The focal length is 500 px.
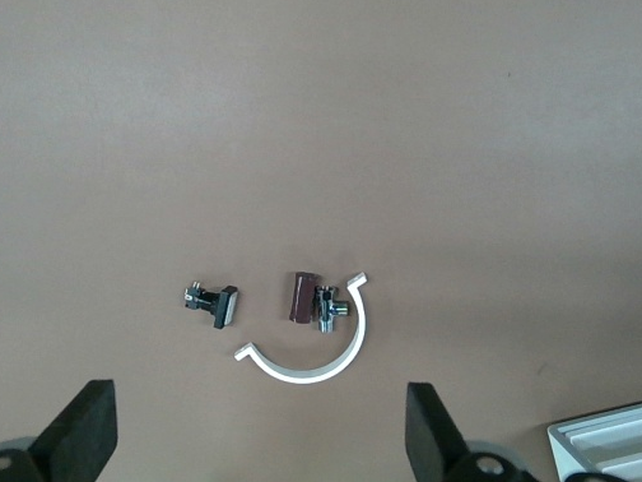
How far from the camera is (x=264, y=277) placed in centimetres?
64.5

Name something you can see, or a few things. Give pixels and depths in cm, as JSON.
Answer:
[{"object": "table", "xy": [264, 416], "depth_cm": 67.6}]

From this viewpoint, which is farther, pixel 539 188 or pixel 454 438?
pixel 539 188

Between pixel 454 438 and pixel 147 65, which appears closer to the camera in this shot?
pixel 454 438

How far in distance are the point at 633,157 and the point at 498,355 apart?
0.301 meters

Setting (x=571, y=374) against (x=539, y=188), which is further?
(x=571, y=374)

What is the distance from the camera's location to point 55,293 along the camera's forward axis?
2.102 feet

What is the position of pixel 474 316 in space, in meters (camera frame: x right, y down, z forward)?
(0.200, 0.099, 0.661)

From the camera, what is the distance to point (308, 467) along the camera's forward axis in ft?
2.264

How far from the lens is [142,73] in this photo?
23.51 inches

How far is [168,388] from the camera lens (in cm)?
66.7

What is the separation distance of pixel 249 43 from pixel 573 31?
39.6 cm

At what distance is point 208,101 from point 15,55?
0.251m

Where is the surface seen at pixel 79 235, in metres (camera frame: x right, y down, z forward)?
(-0.317, -0.007, 0.629)

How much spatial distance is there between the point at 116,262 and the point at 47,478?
1.850 feet

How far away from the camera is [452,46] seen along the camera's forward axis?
0.604 meters

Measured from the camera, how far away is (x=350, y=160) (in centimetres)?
62.3

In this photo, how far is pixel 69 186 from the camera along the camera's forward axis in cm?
61.8
